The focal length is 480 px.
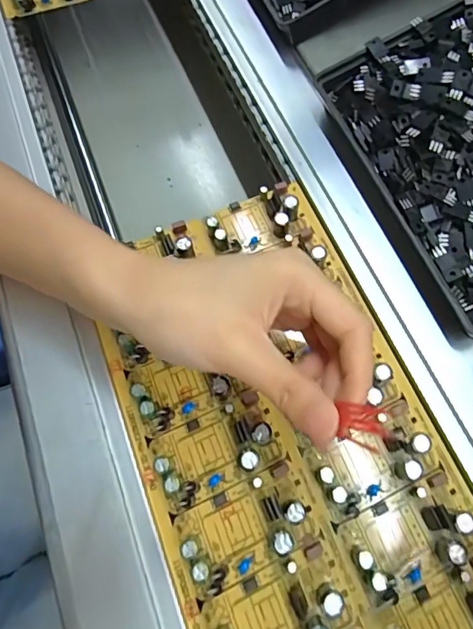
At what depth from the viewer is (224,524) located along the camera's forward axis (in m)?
0.260

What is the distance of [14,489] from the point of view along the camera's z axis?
0.424m

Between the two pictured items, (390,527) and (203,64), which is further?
(203,64)

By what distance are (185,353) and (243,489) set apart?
102 millimetres

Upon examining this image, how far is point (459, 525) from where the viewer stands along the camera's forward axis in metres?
0.237

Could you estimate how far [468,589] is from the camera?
0.801 feet

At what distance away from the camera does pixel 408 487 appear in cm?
26.0

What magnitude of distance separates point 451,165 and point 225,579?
9.78 inches

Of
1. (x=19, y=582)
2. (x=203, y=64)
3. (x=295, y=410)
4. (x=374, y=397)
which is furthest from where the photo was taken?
(x=19, y=582)

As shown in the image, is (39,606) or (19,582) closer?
(39,606)

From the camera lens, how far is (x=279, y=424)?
27.3 cm

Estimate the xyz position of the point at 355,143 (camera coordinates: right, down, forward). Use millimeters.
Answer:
(76, -109, 283)

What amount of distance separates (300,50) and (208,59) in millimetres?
96

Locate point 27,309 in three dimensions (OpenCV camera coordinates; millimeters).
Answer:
(-118, -6, 291)

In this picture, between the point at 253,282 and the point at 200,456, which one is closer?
the point at 253,282

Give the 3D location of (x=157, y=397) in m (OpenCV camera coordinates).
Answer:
(-0.041, 0.043, 0.280)

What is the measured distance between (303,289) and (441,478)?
14.1 cm

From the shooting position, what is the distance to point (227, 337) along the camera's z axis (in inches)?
7.59

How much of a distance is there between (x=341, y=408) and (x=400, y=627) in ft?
0.432

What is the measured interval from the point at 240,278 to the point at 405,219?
0.409ft

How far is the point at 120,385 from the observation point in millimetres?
284

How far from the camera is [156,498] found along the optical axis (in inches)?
10.50

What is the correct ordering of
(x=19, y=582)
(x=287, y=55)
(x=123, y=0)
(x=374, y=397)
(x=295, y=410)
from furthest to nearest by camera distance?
(x=123, y=0), (x=19, y=582), (x=287, y=55), (x=374, y=397), (x=295, y=410)
